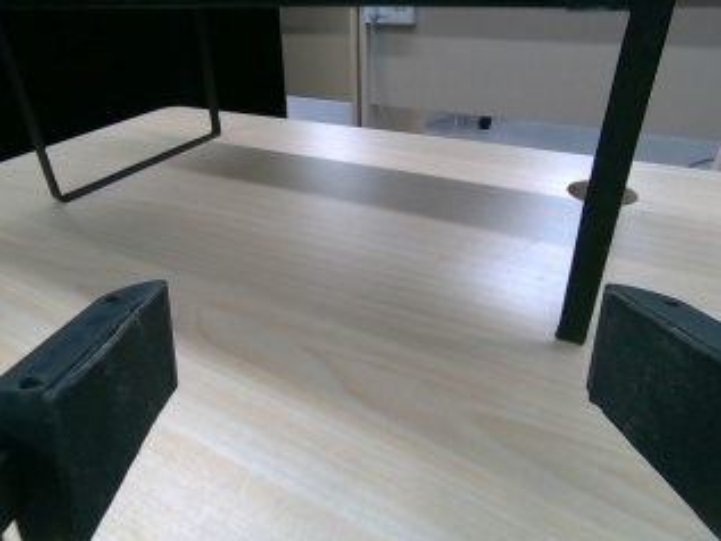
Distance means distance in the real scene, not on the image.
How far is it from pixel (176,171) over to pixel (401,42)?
1183 mm

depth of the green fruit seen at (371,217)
Not visible

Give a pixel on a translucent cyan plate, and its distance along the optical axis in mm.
Not visible

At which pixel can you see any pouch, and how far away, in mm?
Not found

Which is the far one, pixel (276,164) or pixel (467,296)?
Pixel (276,164)

